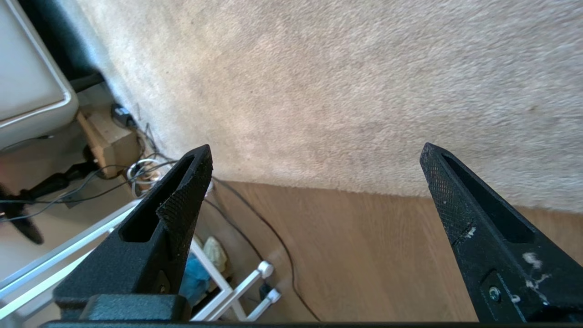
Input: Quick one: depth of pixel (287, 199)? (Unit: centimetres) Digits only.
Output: 68.6
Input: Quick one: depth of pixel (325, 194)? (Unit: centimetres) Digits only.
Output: 57.2
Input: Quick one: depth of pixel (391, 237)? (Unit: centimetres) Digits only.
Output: 51.1
